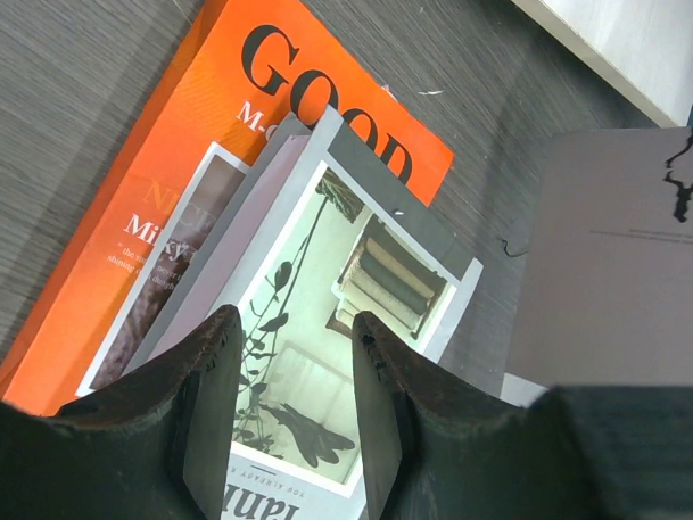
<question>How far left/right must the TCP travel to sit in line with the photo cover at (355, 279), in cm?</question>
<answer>3.0 cm right</answer>
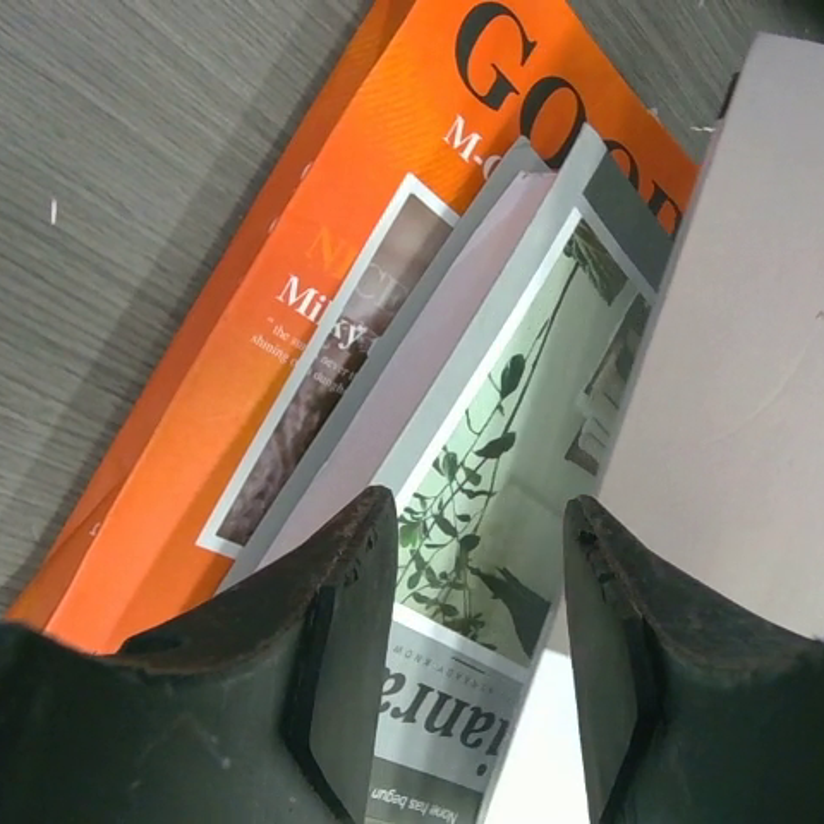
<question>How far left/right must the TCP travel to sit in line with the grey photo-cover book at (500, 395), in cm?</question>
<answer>0.6 cm right</answer>
